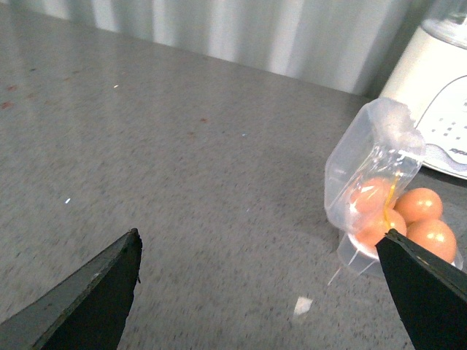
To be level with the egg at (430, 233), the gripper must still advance 4.5 in.
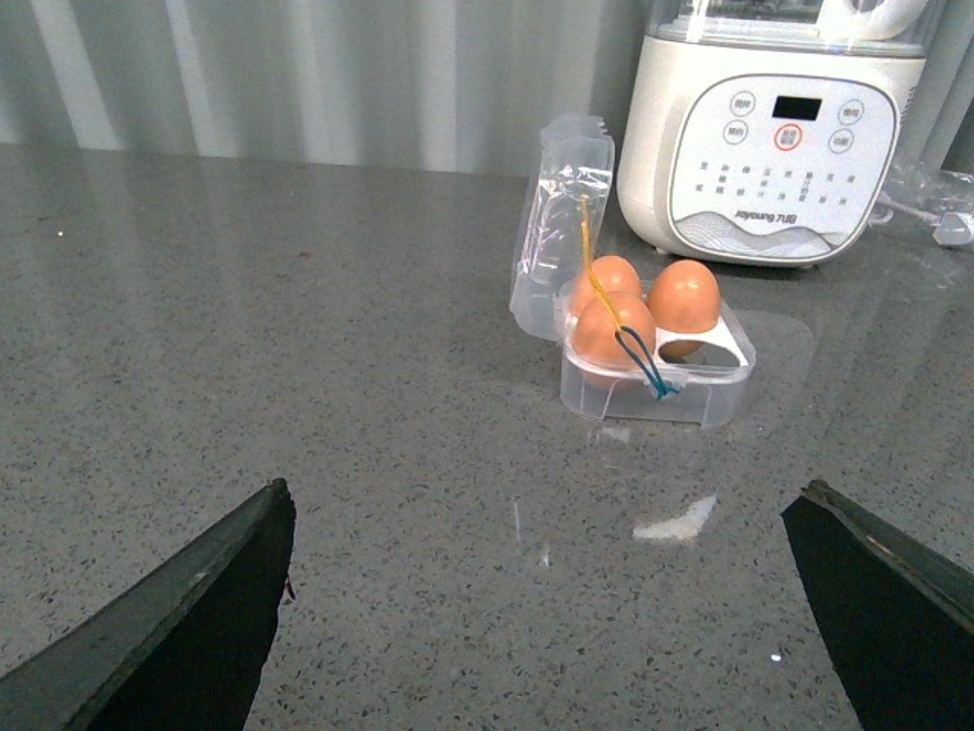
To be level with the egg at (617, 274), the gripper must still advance 9.6 in.
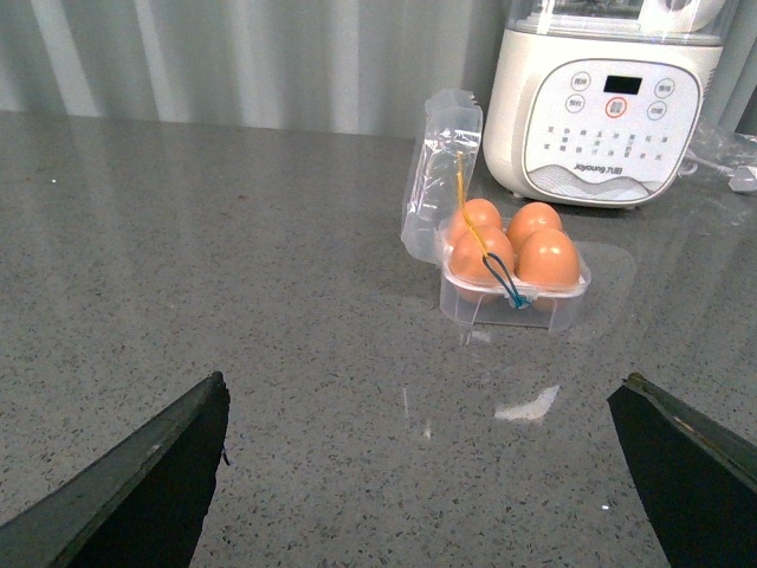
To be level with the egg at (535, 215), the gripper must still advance 9.9 in.
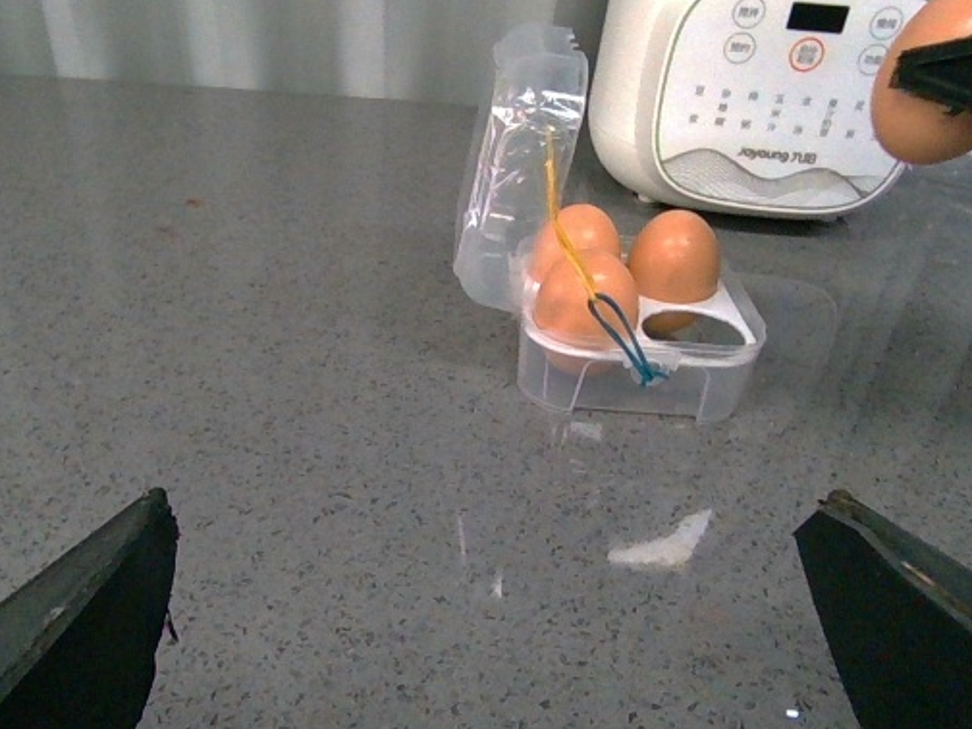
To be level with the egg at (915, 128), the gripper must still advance 6.6 in.
